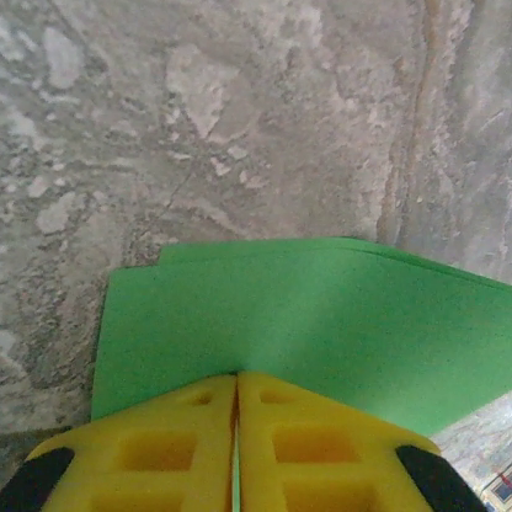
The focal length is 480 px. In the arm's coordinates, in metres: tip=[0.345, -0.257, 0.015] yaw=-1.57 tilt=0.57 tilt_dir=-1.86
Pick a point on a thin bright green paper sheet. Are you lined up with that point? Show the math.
Thin bright green paper sheet: pixel (414, 340)
Spot straight below the gripper: (229, 396)
Gap right in the picture ≈ 0.049 m
Gap up in the picture ≈ -0.009 m (as if seen from straight overhead; perspective puts the point's pixel above the landing spot)
Picture right, in the arm's axes = (cos(yaw), sin(yaw)) = (cos(-1.57), sin(-1.57)) = (0.001, -1.000)
Picture up, in the arm's axes = (-sin(yaw), cos(yaw)) = (1.000, 0.001)
Move = gap right × picture right + gap up × picture up = 0.049 × (0.001, -1.000) + (-0.009) × (1.000, 0.001) = (-0.009, -0.049) m
Target = tip + move = (0.345, -0.257) + (-0.009, -0.049) = (0.336, -0.306) m
Length of the move = √((-0.009)² + (-0.049)²) = 0.050 m
Lined up (within 0.02 m)? 0.050 ≥ 0.02, so no
